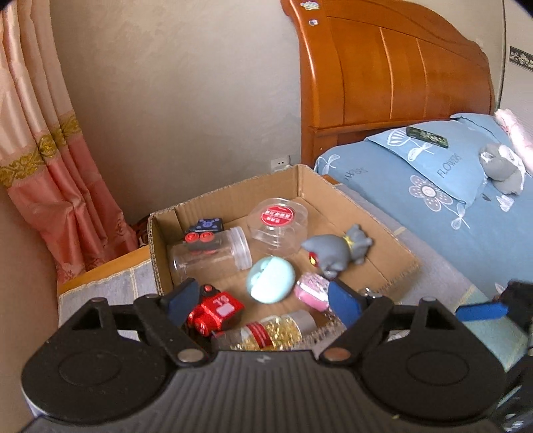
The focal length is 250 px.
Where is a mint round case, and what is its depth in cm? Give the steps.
Location: (270, 280)
Edge pixels: (259, 302), (281, 258)
Size in pixels = sqrt((281 - 259)^2 + (302 - 258)^2) = 49 px
Actual size: about 5.7 cm
Depth = focal length * actual size / size in pixels = 250 * 5.7 / 49 = 29.1 cm
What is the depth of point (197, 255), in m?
0.277
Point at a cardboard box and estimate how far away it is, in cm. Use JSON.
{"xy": [310, 182], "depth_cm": 38.6}
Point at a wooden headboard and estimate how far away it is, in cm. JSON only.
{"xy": [393, 67], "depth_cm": 72.3}
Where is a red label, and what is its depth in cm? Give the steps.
Location: (278, 221)
Edge pixels: (260, 217), (294, 213)
Size in pixels = sqrt((294 - 260)^2 + (217 - 213)^2) = 34 px
Actual size: about 4.6 cm
Depth = focal length * actual size / size in pixels = 250 * 4.6 / 34 = 33.8 cm
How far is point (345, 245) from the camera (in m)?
0.275
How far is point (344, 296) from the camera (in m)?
0.115
